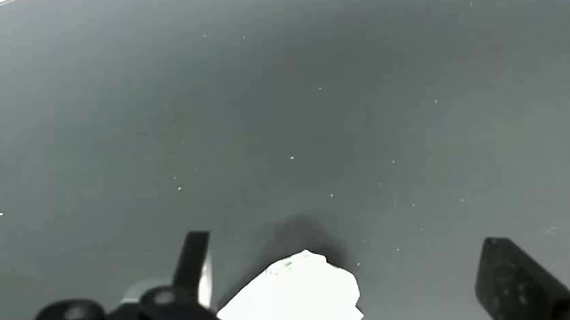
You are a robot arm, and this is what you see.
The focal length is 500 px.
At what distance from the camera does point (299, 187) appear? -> 51.8 cm.
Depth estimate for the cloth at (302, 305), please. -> 56.4 cm.
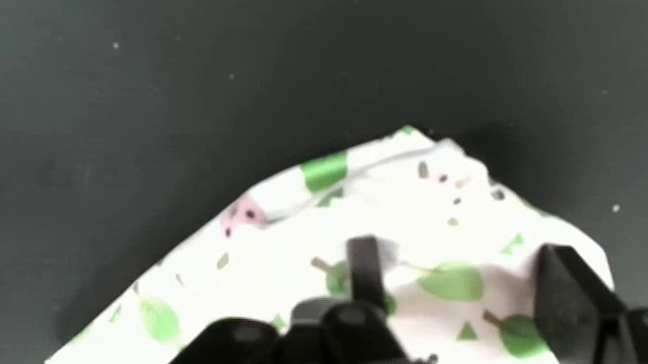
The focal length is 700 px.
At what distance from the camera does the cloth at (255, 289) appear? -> 17.8 cm.
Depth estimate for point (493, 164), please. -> 18.6 cm.
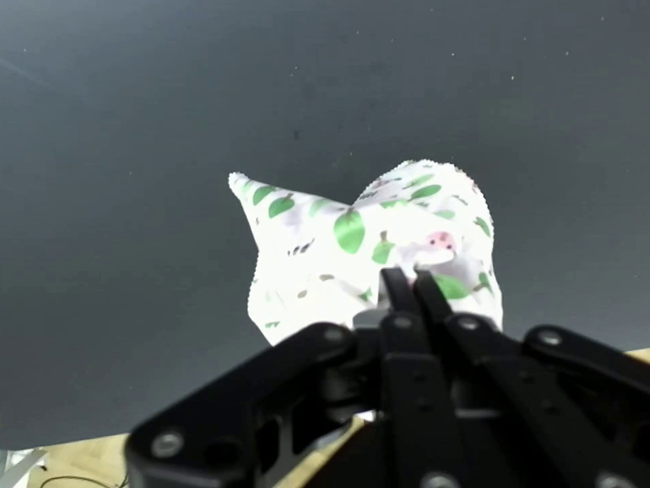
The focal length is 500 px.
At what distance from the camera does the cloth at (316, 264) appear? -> 20.5 cm.
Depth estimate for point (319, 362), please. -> 11.1 cm.
